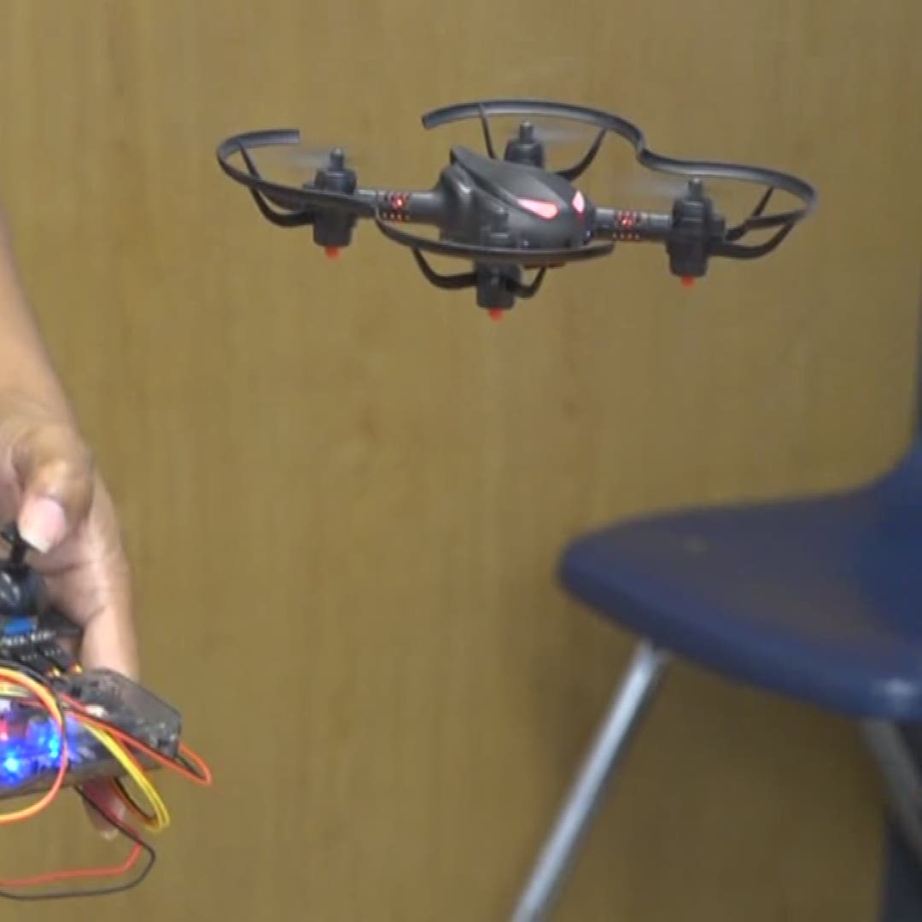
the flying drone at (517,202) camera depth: 34 in
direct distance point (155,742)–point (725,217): 9 in
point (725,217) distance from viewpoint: 35 in
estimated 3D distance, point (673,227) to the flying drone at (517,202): 2 in
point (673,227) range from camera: 35 in
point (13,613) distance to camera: 37 in
